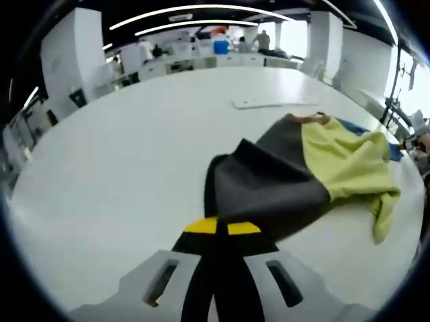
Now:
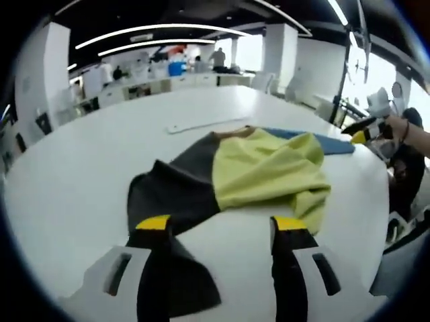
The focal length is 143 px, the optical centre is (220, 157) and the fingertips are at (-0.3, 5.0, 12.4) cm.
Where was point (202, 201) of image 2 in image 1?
[306, 192]
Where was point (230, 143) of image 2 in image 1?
[312, 130]
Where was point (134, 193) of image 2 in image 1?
[217, 175]
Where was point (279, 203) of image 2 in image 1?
[365, 201]
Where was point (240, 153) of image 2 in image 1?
[326, 143]
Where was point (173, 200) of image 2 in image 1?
[271, 189]
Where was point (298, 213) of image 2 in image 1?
[382, 216]
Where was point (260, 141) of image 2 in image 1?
[336, 132]
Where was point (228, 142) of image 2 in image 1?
[310, 128]
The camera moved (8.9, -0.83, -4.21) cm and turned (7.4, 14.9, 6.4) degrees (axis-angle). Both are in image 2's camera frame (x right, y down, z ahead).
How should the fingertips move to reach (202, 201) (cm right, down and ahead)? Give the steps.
Same point in image 1: (306, 192)
Lens distortion: too large to triangulate
Depth ≈ 19.6 cm
Right of the camera ≈ -2.5 cm
Down from the camera ≈ 6.3 cm
From the fingertips = (right, down, depth) - fingertips = (-2.5, 6.3, 19.6) - (-0.3, 5.0, 12.4) = (-2.2, 1.3, 7.2) cm
Would closing now pinch that exact spot? no
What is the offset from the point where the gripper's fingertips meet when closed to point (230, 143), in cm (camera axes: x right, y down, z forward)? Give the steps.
Same point in image 1: (312, 130)
Lens distortion: too large to triangulate
Depth ≈ 31.5 cm
Right of the camera = (x - centre x) * depth / focal length = (230 - 220) * 31.5 / 143 = 2.2 cm
Down from the camera = (y - centre y) * depth / focal length = (143 - 157) * 31.5 / 143 = -3.1 cm
From the fingertips = (right, down, depth) - fingertips = (2.2, -3.1, 31.5) - (-0.3, 5.0, 12.4) = (2.5, -8.1, 19.1) cm
Would closing now pinch that exact spot? no
